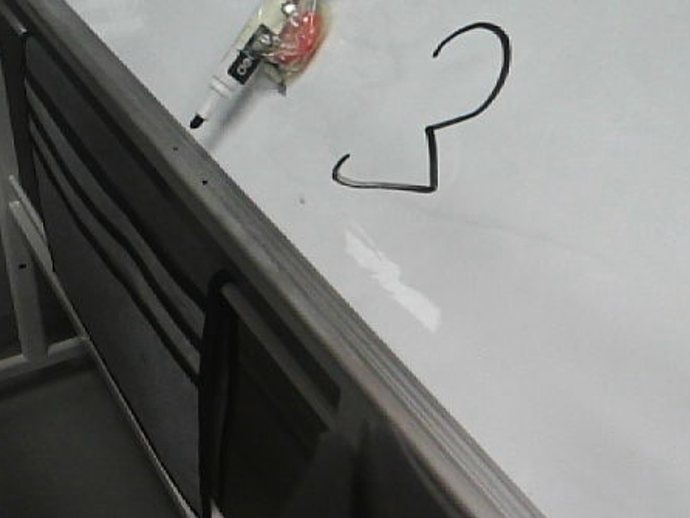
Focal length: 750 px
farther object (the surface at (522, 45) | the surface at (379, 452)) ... the surface at (522, 45)
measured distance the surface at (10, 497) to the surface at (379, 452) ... 50.5 inches
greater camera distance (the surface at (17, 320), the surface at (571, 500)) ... the surface at (17, 320)
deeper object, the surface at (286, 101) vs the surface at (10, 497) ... the surface at (10, 497)
